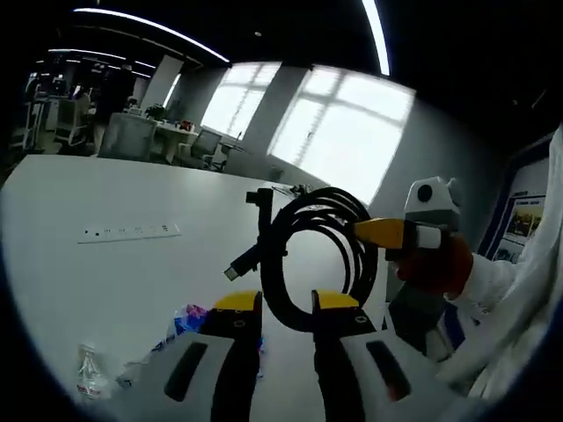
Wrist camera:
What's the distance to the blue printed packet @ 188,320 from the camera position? Approximately 8.3 inches.
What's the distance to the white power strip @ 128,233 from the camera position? Approximately 12.3 inches.
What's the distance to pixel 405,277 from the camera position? Approximately 7.8 inches.
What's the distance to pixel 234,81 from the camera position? Approximately 133.1 inches.
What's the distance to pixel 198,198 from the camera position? Approximately 26.6 inches.
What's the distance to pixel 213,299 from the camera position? Approximately 11.9 inches.
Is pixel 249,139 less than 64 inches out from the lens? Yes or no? No.
